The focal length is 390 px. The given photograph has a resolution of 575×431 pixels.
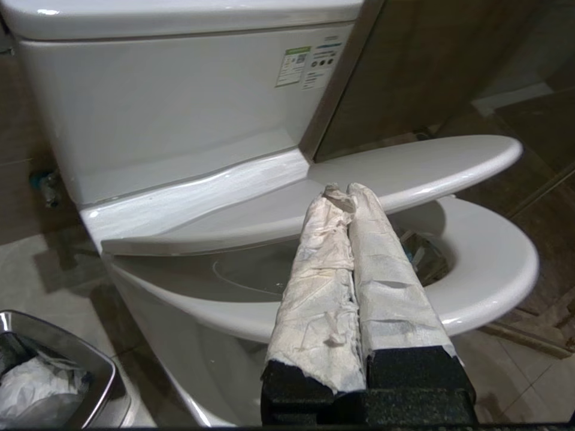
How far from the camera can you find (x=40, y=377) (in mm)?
674

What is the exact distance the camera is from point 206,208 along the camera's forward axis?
62.8 centimetres

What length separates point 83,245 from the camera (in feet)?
3.192

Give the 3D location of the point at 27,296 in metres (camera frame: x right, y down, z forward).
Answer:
(-0.578, 0.180, 0.883)

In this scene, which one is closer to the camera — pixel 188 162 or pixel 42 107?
pixel 42 107

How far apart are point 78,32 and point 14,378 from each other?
23.82 inches

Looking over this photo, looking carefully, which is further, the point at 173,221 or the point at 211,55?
the point at 173,221

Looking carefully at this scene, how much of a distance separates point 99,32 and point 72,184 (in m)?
0.231

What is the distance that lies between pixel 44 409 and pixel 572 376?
134.5cm

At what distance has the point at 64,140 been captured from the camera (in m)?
0.455

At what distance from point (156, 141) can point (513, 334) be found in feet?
3.609

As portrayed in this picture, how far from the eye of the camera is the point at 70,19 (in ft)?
1.149

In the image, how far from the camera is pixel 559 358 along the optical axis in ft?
3.710

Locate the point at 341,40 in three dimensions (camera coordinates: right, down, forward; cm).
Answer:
(7.8, -25.2, 55.9)

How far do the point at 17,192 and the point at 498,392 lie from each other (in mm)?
1262

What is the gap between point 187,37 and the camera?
16.56 inches

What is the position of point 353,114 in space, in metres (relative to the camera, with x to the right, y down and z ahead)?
(0.197, -0.298, 1.148)

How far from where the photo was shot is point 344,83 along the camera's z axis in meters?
1.004

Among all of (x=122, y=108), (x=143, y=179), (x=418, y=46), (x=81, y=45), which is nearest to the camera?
(x=81, y=45)

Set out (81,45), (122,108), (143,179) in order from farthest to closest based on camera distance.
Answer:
(143,179)
(122,108)
(81,45)

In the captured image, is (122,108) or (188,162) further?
(188,162)

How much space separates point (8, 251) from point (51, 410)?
19.12 inches

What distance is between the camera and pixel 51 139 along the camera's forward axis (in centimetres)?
45.6
